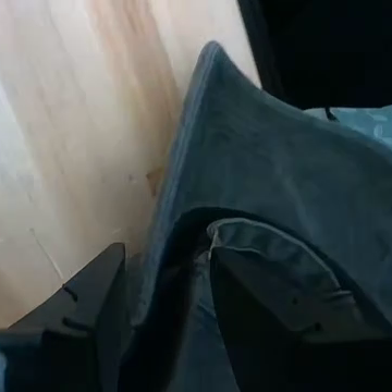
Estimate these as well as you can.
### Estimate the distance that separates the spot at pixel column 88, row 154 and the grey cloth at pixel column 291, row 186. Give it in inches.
4.1 in

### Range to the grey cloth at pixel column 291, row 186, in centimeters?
18.8 cm

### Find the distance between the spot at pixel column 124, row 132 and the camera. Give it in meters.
0.148 m

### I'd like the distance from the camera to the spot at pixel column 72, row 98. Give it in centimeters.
13.3 cm

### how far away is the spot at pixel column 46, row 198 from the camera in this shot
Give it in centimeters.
12.3 cm

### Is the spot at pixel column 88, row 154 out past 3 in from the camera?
yes

